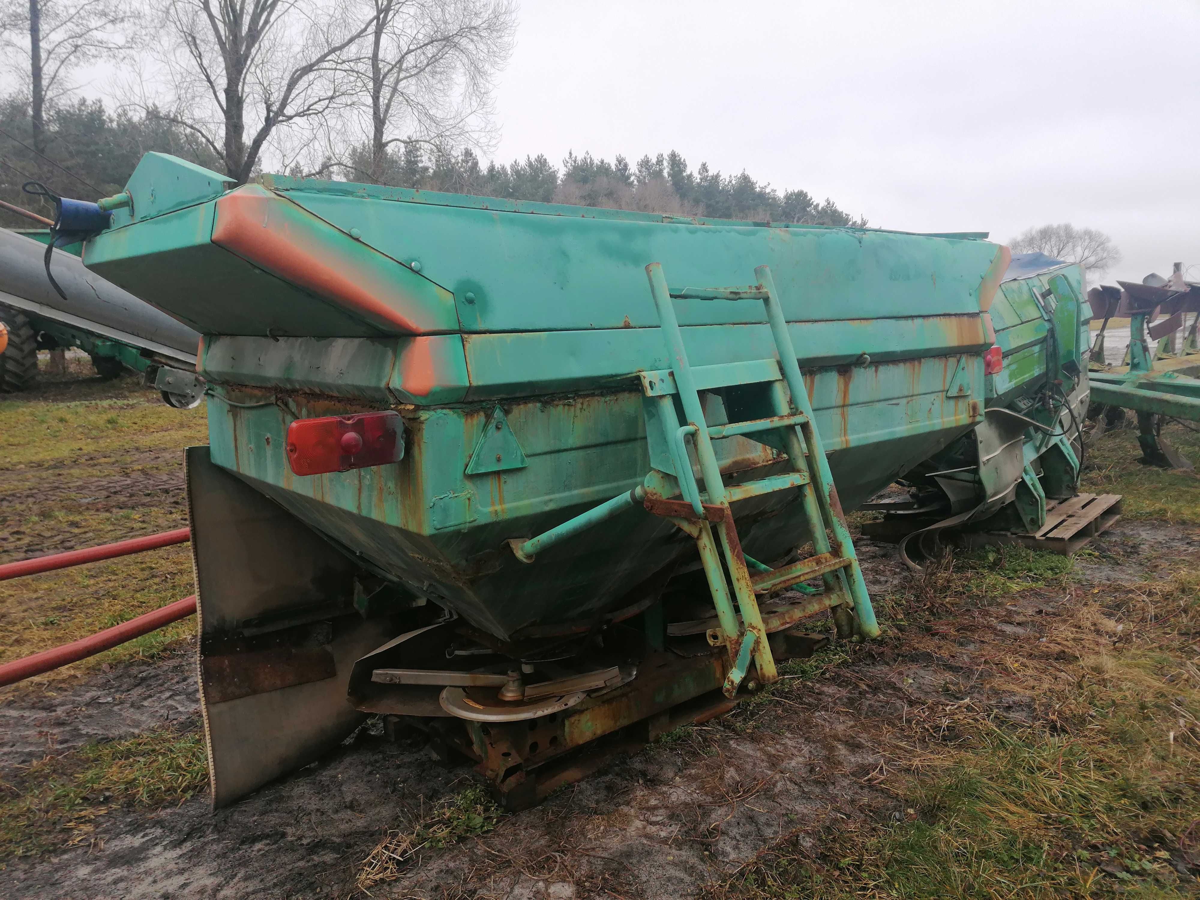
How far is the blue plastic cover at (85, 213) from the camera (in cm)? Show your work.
Endpoints: (56, 214), (110, 222)
Actual span ≈ 16.3 cm
Span in pixels = sqrt((110 - 56)^2 + (222 - 214)^2) = 55 px
Focal length ≈ 820 px
Distance from the camera = focal length * actual span / span in pixels = 820 * 16.3 / 55 = 243.0 cm
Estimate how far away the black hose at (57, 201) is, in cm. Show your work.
Endpoints: (30, 180), (63, 299)
Actual span ≈ 38.5 cm
Span in pixels = sqrt((63 - 30)^2 + (299 - 180)^2) = 123 px
Distance from the camera = focal length * actual span / span in pixels = 820 * 38.5 / 123 = 256.7 cm
